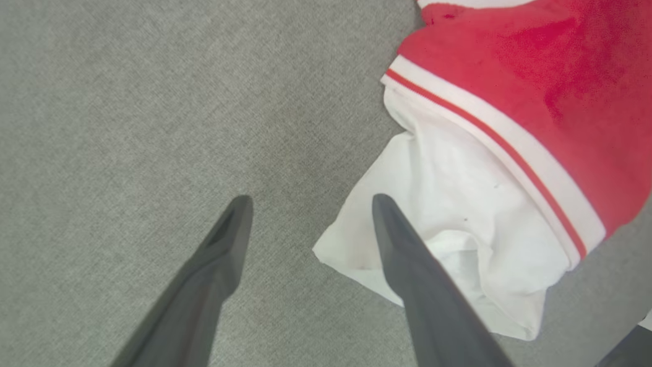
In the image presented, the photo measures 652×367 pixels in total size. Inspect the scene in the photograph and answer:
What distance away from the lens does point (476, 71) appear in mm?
156

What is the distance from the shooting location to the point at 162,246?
18.0cm

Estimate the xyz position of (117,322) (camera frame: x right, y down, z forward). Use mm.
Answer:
(-129, 86, 181)

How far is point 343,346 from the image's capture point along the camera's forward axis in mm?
179

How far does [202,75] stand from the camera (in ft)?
0.59

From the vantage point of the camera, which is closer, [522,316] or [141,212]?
[522,316]

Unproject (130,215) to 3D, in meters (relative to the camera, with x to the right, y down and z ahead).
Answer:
(-0.119, 0.019, 0.181)

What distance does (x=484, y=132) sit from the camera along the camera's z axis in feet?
0.51

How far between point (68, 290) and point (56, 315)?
0.064 ft

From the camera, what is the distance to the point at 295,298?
0.583ft

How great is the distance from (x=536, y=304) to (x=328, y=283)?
114 mm

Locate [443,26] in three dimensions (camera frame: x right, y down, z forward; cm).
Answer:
(6.3, -8.5, 16.1)

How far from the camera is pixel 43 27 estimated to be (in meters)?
0.20

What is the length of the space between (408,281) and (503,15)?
0.515ft

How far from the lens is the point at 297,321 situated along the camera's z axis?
178 millimetres

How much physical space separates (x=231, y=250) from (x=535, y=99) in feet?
0.54

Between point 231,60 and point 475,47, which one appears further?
point 231,60

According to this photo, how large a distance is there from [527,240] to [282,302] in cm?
14.0

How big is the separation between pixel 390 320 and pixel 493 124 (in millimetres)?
124

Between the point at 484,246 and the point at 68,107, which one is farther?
the point at 68,107

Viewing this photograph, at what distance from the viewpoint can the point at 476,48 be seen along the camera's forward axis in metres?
0.15
